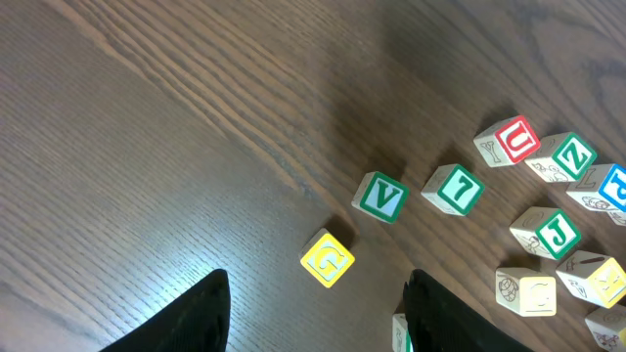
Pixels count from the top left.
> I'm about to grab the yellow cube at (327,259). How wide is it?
3.3cm.
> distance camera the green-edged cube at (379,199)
23.7cm.
